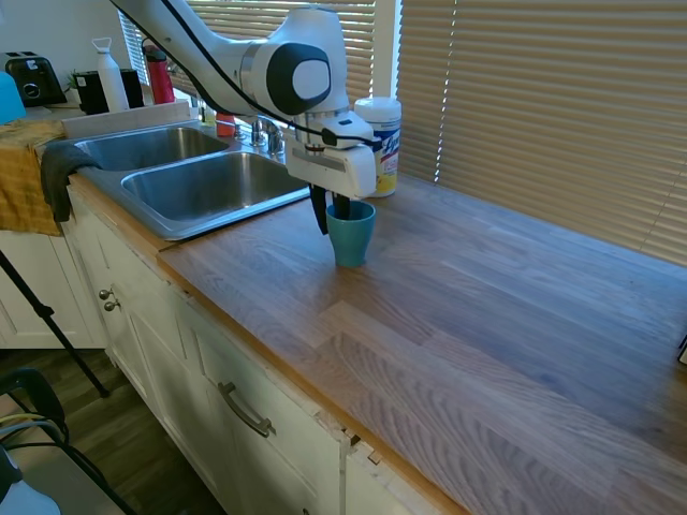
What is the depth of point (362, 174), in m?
0.61
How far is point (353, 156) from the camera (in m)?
0.60
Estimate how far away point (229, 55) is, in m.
0.54
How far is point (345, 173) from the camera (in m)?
0.63
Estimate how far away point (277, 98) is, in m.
0.52
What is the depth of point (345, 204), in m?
0.68
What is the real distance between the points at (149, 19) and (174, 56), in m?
0.06
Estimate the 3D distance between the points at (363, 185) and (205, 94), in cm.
24.9
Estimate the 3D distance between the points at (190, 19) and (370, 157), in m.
0.28
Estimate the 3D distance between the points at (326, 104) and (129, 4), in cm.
26.1
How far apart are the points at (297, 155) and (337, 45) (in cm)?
19.3
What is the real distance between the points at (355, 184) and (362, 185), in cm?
1.0
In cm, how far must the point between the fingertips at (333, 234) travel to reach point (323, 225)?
2.5
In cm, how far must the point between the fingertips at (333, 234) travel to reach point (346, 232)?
3.4
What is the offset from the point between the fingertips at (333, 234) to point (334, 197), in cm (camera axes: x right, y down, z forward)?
0.3, -5.5, -6.3
